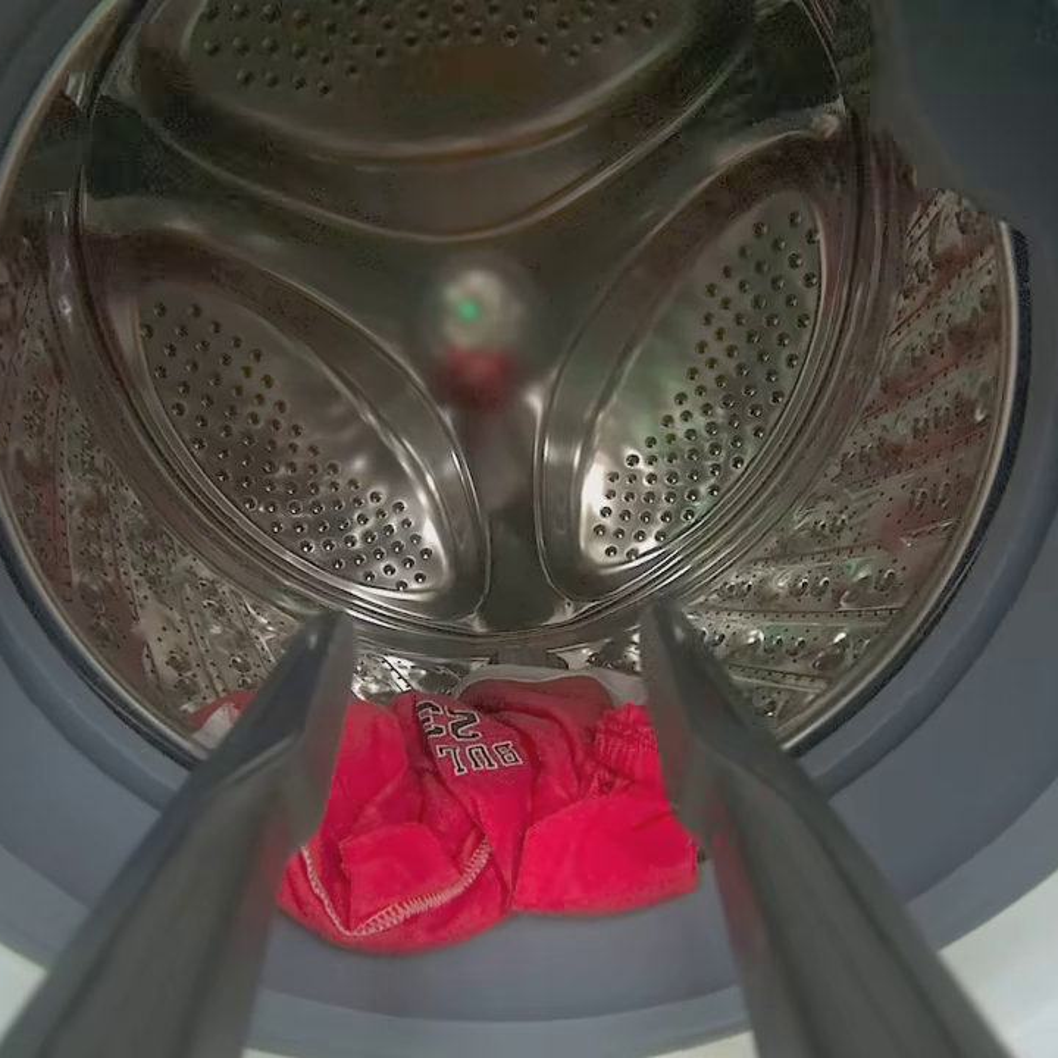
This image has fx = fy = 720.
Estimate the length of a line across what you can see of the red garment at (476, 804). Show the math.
True size ≈ 8.9 cm
Edge pixels: (460, 698), (495, 923)
Apparent size = √((495 - 460)² + (923 - 698)²) = 228 px
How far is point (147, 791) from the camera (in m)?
0.23
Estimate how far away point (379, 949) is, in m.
0.23
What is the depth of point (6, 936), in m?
0.19
